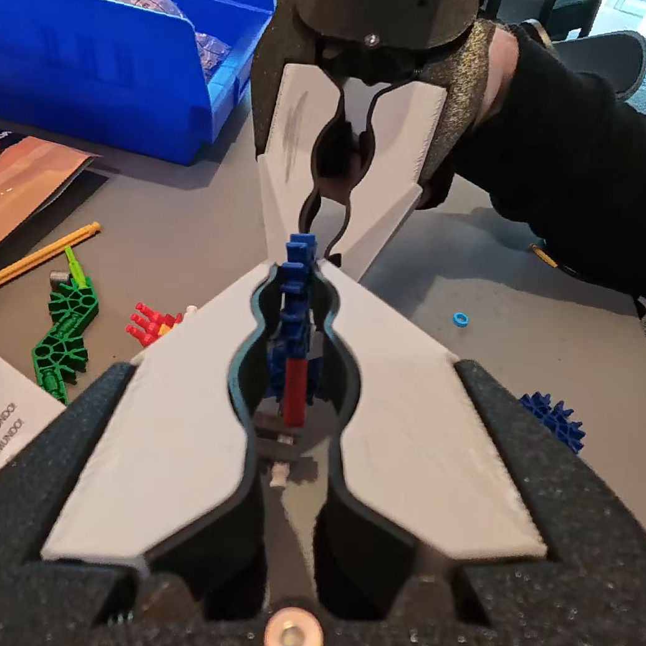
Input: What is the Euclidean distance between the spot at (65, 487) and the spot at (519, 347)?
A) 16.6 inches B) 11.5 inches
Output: B
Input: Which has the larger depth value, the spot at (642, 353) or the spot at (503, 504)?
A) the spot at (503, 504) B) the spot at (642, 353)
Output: B
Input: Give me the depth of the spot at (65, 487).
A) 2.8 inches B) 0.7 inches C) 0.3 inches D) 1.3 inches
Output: A
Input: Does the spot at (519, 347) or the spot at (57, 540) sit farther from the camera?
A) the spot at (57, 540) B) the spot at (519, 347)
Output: B
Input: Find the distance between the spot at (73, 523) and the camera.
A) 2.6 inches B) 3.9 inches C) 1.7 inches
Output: A
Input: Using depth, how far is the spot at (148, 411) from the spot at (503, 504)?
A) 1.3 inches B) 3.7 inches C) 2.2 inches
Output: C
